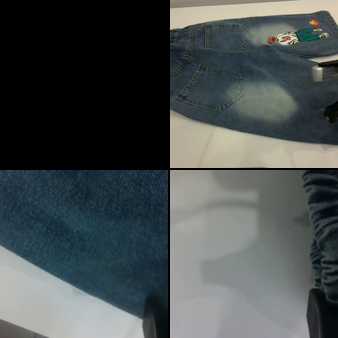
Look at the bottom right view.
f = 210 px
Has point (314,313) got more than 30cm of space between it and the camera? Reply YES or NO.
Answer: NO
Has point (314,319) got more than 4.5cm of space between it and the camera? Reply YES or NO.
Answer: YES
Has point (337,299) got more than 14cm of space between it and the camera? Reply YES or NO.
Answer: NO
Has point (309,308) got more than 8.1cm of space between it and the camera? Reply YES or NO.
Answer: YES
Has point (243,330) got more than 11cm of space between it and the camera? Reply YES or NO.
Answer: YES
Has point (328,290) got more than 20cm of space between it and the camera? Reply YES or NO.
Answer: NO
